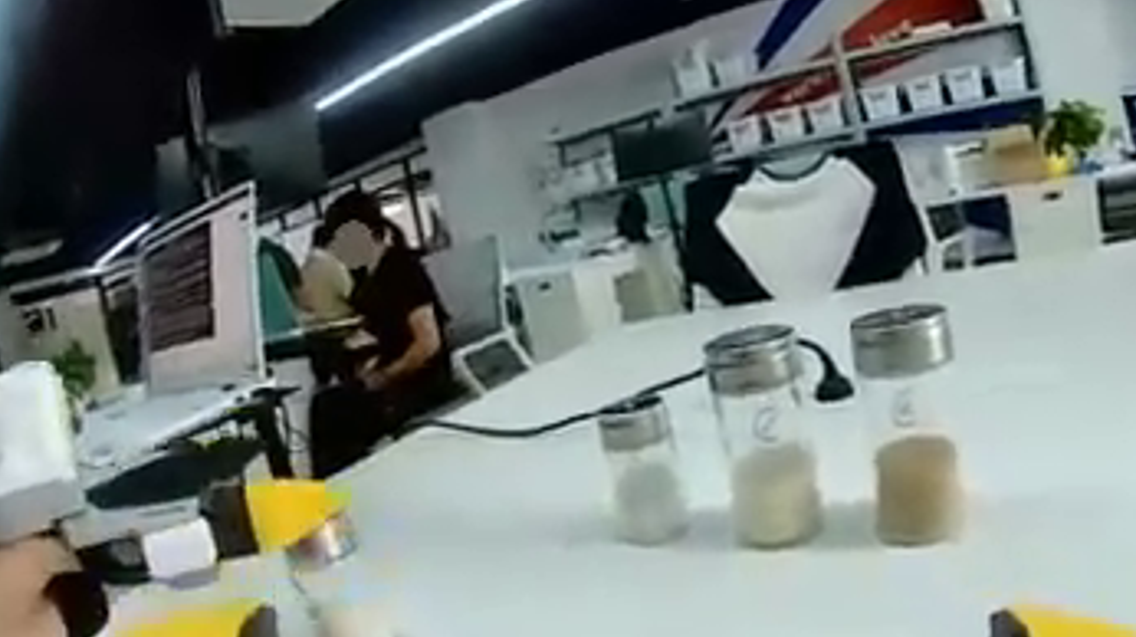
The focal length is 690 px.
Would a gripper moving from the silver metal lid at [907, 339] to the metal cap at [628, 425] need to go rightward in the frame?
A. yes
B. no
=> B
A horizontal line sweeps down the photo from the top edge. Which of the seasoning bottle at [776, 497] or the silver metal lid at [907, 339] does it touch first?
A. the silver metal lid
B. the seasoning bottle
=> A
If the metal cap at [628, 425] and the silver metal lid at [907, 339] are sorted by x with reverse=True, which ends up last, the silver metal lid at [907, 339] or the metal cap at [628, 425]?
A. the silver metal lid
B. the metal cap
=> B
